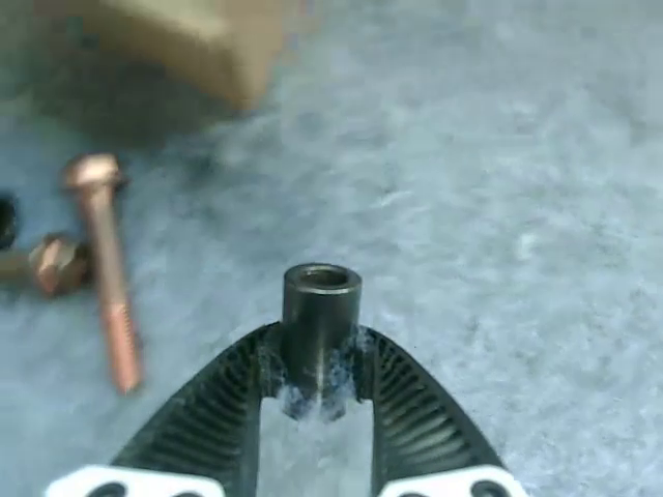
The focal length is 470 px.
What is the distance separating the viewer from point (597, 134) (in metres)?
0.173

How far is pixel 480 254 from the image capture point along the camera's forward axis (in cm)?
17.0

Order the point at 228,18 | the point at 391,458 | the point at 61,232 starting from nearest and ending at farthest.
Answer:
the point at 391,458 < the point at 228,18 < the point at 61,232

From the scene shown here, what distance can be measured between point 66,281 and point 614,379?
195 millimetres

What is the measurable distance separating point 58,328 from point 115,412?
0.113 feet

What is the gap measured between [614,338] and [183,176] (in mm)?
167

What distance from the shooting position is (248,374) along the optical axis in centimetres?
10.5

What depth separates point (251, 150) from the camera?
16.4 cm

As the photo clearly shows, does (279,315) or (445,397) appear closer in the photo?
(445,397)

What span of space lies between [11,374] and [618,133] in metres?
0.231

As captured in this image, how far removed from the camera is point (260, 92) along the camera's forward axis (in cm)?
16.0

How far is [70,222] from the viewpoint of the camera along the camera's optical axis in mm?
159

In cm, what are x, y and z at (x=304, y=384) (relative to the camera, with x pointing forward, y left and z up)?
(11.2, 1.0, -3.3)

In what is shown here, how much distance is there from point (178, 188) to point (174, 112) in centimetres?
2.7

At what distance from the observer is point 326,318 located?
0.108 metres

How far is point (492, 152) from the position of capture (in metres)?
0.170

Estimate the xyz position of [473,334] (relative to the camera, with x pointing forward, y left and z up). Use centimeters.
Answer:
(17.0, -4.7, -3.1)

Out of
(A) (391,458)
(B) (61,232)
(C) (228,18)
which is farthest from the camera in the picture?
(B) (61,232)

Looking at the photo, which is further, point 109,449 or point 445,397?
point 109,449

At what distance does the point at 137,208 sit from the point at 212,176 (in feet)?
0.091

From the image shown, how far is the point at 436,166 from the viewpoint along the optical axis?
0.553 feet

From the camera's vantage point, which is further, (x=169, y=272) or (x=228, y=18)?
(x=169, y=272)

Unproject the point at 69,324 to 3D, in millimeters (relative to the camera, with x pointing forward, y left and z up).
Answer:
(159, 93, -26)
